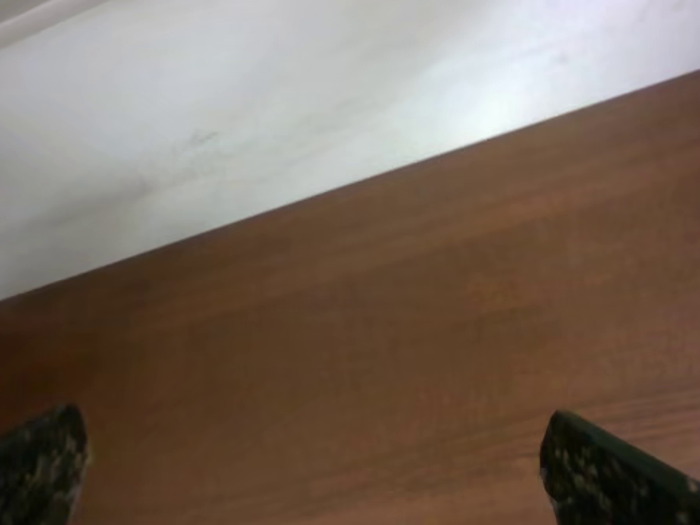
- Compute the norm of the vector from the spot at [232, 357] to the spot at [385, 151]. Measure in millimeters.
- approx 354mm
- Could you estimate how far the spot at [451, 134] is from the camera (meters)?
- 0.673m from the camera.
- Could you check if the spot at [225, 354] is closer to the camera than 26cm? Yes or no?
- No
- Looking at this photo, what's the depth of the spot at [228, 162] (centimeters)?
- Roughly 63.7cm from the viewpoint.
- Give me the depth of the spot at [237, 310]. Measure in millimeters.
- Looks like 663mm.
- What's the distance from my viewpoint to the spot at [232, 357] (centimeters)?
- Close to 63.0cm.
